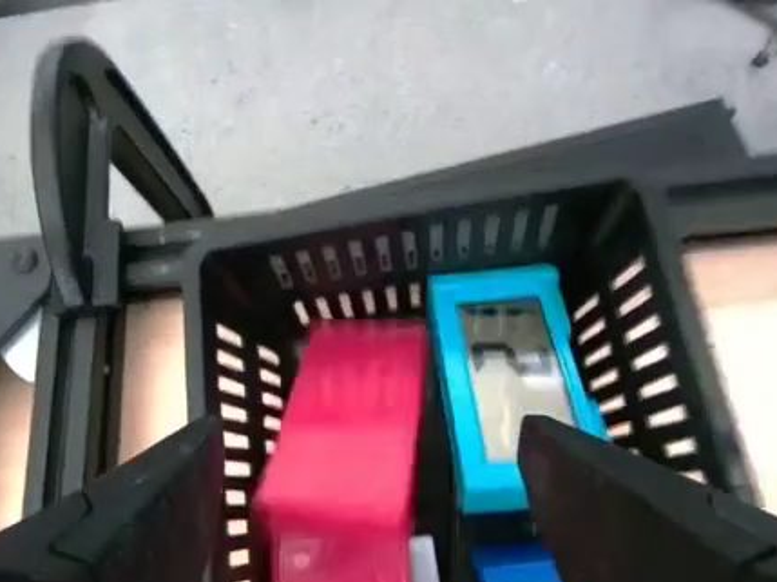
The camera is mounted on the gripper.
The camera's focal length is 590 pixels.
(1) If the light blue block seen at (500,370) is to end up where the red block seen at (346,461) is now, must it go left or right in the camera view?
Solution: Left
(2) In a left-right flipped copy of this picture, which side would the light blue block seen at (500,370) be on relative to the red block seen at (346,461), right or left?
Solution: Left
